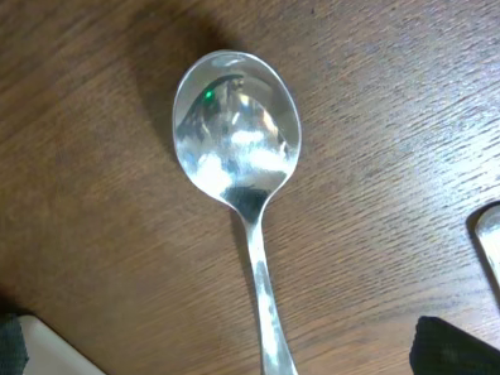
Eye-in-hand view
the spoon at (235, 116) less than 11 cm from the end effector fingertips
Yes.

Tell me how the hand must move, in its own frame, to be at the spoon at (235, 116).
Right by 0.7 cm, up by 3.8 cm, forward by 5.1 cm.

